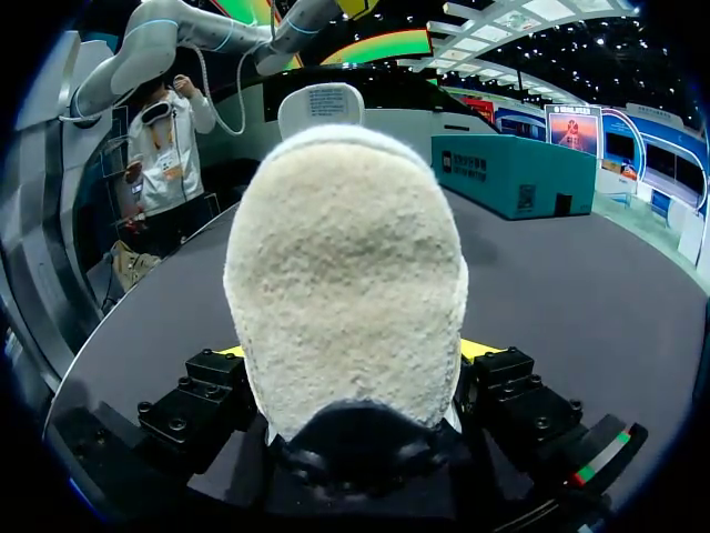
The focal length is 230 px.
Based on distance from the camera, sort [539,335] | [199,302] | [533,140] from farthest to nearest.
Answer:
[533,140] > [199,302] > [539,335]

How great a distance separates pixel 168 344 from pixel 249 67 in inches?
137.81

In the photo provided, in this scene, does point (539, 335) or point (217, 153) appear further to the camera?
point (217, 153)

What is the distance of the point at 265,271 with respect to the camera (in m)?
0.05

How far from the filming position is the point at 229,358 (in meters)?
0.07

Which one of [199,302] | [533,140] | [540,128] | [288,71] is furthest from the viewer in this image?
[540,128]

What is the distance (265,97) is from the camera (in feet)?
6.65

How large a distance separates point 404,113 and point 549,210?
237.2cm

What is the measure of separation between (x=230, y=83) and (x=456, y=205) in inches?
125.14

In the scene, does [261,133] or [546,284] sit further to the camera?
[261,133]

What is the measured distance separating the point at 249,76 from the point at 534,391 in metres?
3.49

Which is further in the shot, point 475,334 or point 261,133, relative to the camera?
point 261,133

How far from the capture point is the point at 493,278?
0.653 feet

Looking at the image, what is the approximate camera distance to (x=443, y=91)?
2149mm

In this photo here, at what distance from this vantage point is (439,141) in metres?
0.55

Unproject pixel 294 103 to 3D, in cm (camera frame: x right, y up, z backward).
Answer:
(-4.7, 11.0, -14.0)

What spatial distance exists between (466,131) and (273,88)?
227.2cm

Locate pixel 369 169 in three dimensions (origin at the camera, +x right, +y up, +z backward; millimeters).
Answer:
(2, 19, -51)

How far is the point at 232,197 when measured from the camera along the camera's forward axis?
2.32 meters

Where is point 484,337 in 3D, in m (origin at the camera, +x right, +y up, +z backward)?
(0.085, -0.056, -0.139)

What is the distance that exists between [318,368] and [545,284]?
0.22m

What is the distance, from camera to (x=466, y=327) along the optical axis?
15.1 cm

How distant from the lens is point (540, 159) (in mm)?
284
